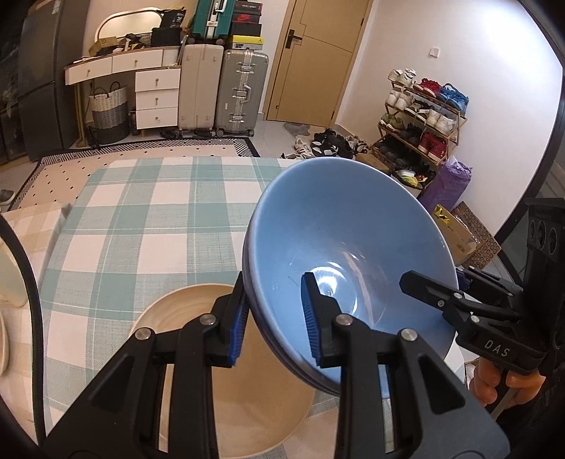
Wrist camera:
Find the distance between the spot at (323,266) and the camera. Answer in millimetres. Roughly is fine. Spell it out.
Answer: one hundred seventy-seven millimetres
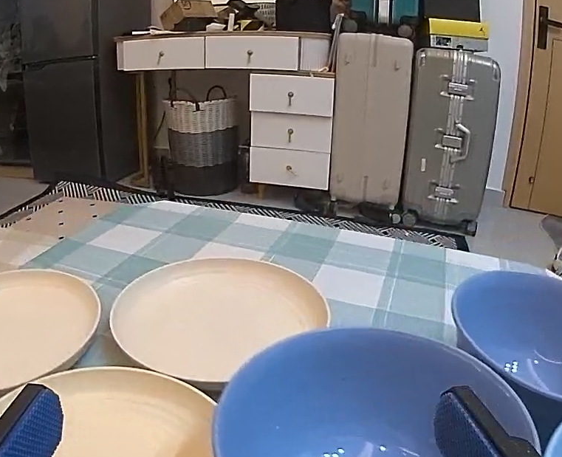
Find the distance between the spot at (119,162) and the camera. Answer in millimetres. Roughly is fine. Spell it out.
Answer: two thousand one hundred thirty-seven millimetres
